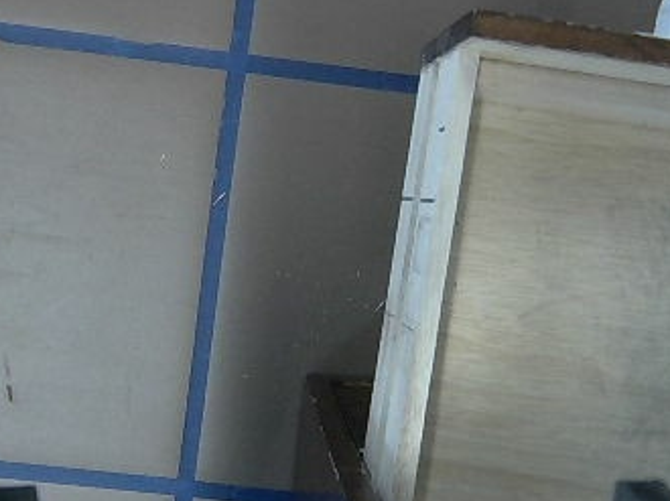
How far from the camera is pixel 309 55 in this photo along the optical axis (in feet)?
1.651

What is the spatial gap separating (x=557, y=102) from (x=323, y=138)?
0.155 m

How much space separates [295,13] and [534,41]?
0.649 ft

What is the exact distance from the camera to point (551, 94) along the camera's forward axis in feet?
1.232

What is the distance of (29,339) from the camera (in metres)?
0.506

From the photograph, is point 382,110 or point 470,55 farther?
point 382,110

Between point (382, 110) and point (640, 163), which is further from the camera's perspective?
point (382, 110)

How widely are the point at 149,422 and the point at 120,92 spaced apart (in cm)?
18.2

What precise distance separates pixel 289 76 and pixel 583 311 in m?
0.199

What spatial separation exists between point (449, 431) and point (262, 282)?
6.05 inches

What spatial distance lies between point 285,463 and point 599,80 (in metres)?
0.282

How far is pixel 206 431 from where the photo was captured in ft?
1.719

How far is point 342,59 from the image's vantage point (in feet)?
1.658

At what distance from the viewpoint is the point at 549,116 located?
403mm

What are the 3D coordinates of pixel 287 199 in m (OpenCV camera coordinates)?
(-0.026, -0.027, 0.512)

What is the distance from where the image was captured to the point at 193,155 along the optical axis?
50.3 centimetres

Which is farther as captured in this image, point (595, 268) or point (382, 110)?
point (382, 110)

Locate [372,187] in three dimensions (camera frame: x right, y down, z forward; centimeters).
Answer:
(2.0, -3.4, 51.7)

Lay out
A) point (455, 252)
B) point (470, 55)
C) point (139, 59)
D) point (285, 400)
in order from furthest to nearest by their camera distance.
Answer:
point (285, 400), point (139, 59), point (455, 252), point (470, 55)

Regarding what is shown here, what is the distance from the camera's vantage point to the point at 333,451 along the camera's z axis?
40.2 centimetres

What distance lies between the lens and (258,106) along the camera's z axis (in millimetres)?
504

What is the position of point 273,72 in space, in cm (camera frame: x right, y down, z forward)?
(-3.3, -9.4, 50.2)

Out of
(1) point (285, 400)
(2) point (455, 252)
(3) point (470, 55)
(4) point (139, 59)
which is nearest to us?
(3) point (470, 55)
